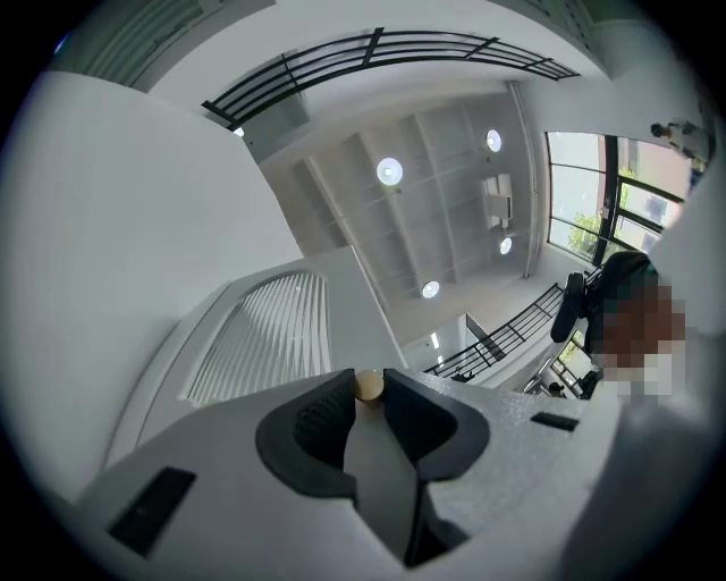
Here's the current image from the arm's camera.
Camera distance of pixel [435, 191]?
407 centimeters
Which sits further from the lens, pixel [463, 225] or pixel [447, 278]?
Pixel [447, 278]
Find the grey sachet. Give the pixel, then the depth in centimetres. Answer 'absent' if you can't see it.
absent
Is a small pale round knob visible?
Yep
